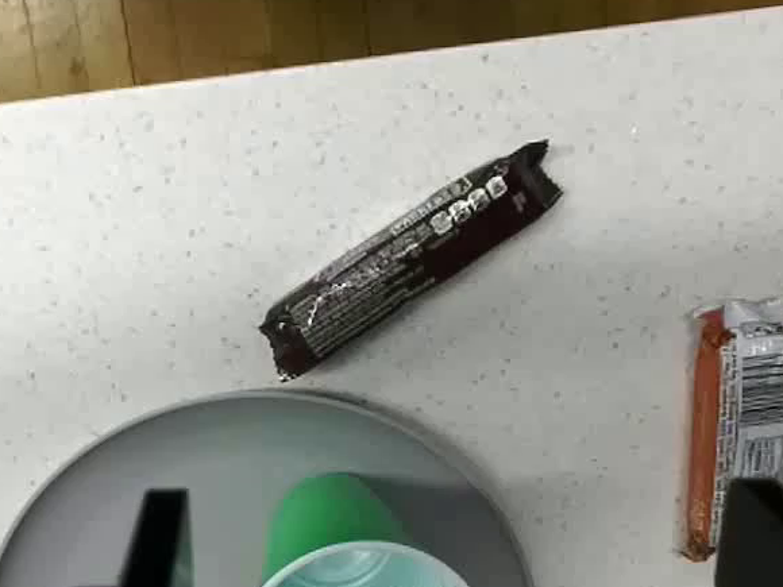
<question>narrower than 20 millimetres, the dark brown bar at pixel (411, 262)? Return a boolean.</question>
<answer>False</answer>
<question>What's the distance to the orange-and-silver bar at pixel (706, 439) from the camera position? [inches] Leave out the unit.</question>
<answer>17.1</answer>
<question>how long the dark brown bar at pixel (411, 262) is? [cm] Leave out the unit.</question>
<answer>13.3</answer>
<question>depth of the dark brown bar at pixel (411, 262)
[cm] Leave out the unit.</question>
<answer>40.0</answer>
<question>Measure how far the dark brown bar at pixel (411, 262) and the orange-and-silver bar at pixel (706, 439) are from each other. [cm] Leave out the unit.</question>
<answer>15.8</answer>
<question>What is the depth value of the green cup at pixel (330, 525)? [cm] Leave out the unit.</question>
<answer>39.0</answer>
